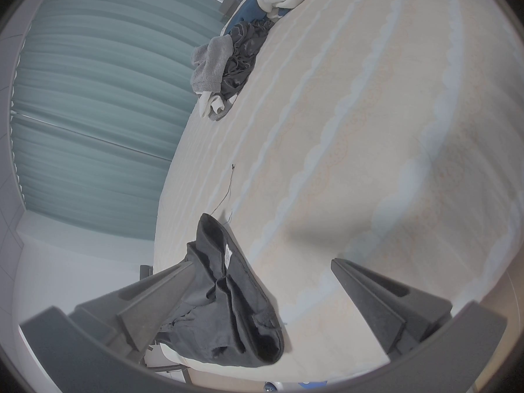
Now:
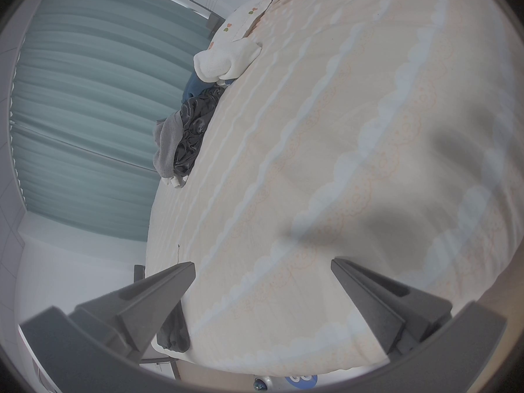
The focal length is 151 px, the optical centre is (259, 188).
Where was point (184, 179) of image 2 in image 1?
[231, 100]
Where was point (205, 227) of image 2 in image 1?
[318, 80]
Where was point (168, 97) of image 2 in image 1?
[178, 78]
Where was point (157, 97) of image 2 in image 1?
[169, 78]
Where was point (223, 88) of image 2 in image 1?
[273, 21]
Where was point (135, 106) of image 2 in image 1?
[145, 87]
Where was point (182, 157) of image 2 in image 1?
[234, 70]
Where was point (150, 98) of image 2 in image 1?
[161, 79]
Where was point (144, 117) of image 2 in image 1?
[154, 99]
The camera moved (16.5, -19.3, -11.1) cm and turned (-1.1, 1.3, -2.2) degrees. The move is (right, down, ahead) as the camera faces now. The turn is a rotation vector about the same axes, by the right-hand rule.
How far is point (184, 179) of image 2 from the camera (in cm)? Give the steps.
Same point in image 1: (231, 100)
Lens distortion: too large to triangulate
Depth ≈ 43.9 cm
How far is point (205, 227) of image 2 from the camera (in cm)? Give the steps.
Same point in image 1: (318, 80)
Lens distortion: too large to triangulate
Depth ≈ 25.5 cm
